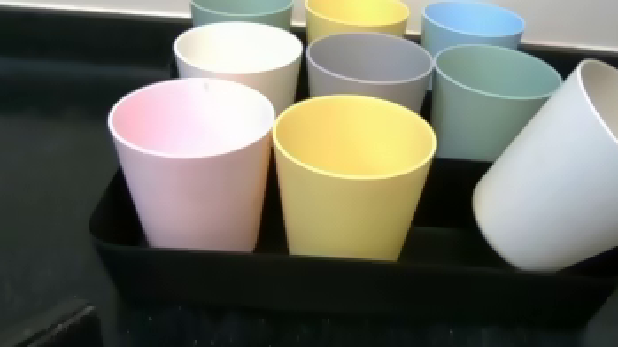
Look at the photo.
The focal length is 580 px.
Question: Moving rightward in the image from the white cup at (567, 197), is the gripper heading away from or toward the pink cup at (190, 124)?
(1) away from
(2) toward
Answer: 1

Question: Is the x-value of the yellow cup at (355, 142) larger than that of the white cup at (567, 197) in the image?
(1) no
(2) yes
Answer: 1

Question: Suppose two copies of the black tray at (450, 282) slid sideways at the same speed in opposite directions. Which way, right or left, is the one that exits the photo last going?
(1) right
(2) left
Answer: 2

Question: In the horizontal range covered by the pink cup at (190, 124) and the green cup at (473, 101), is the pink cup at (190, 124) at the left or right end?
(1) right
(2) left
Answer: 2

